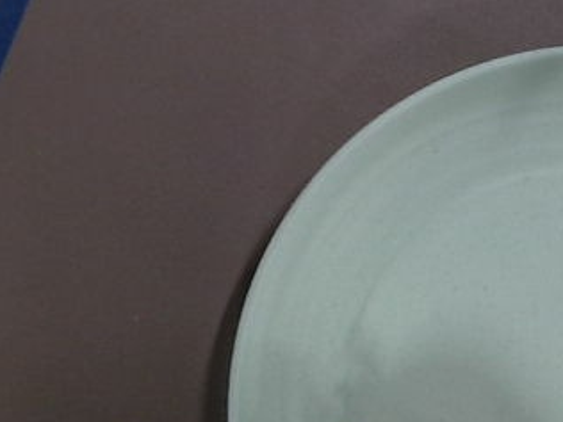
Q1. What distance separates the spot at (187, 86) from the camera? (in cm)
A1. around 27.8 cm

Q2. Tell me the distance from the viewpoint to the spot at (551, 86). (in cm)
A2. around 26.2 cm

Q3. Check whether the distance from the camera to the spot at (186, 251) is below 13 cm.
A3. no

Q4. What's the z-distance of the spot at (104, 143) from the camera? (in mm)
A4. around 279 mm

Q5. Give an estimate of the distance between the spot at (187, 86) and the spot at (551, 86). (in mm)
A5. around 119 mm

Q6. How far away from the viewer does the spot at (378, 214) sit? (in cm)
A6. around 27.2 cm

